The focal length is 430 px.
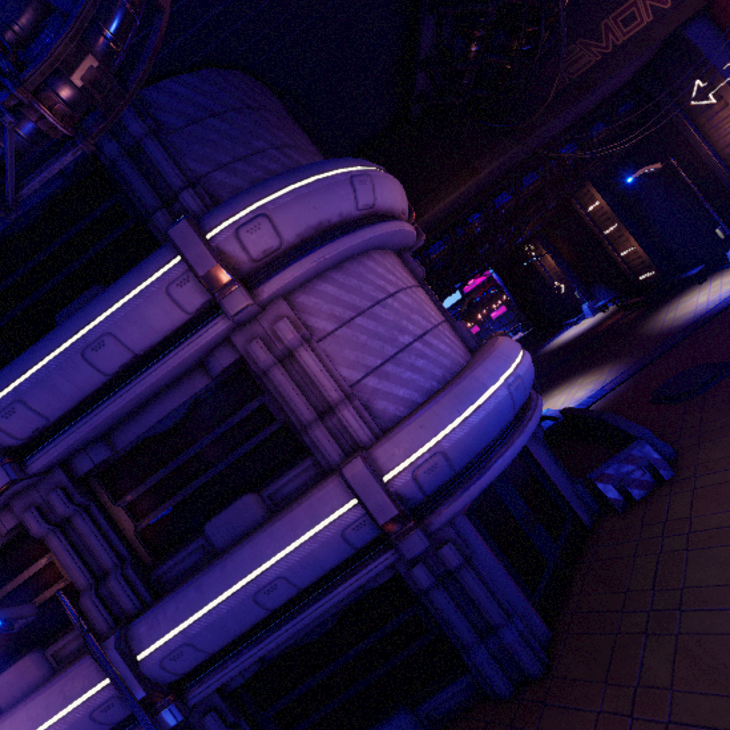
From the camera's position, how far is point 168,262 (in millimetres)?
6693

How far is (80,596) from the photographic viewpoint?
24.3 ft

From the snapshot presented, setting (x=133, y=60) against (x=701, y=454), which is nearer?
(x=133, y=60)

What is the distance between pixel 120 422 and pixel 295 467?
11.0ft

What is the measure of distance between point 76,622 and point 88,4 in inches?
316

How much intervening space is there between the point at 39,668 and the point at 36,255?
25.0 feet

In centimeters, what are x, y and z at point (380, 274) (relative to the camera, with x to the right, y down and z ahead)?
(30, -178, 852)

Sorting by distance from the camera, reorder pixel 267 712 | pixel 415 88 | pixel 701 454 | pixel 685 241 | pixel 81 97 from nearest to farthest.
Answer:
pixel 81 97 → pixel 267 712 → pixel 701 454 → pixel 415 88 → pixel 685 241

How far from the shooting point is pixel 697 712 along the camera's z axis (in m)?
5.11

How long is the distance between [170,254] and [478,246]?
54.3 feet

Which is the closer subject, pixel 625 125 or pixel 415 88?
pixel 415 88

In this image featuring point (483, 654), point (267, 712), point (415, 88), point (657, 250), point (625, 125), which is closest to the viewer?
point (483, 654)

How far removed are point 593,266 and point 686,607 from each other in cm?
2846

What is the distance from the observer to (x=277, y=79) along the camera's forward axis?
10.3 m

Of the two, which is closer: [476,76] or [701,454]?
[701,454]

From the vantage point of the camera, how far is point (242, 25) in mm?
8529

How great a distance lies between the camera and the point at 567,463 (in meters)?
13.2

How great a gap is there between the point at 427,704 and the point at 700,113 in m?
22.2

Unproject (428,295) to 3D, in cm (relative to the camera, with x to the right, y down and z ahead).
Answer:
(149, -162, 1019)

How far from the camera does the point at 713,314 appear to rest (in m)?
16.4

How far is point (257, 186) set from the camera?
7.04 meters

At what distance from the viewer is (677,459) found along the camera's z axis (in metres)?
9.87

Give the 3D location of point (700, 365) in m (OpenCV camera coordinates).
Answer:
(10.17, 0.03, 13.25)
